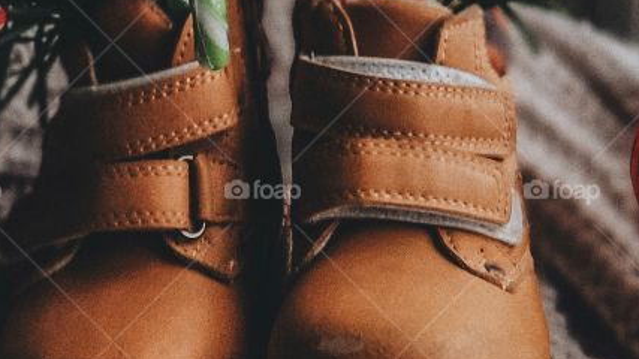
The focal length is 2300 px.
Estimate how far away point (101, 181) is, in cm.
57.6
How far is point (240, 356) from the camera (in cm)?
58.0
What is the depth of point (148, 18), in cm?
58.2
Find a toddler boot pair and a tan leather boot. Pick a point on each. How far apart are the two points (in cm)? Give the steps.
Toddler boot pair: pixel (210, 232), depth ~ 58.4 cm
Tan leather boot: pixel (139, 244), depth ~ 57.8 cm
Difference across the image ~ 1.7 cm
Depth difference = 58.4 - 57.8 = 0.6 cm
Total distance = sqrt(difference across the image**2 + depth difference**2) = sqrt(1.7**2 + 0.6**2) = 1.8 cm
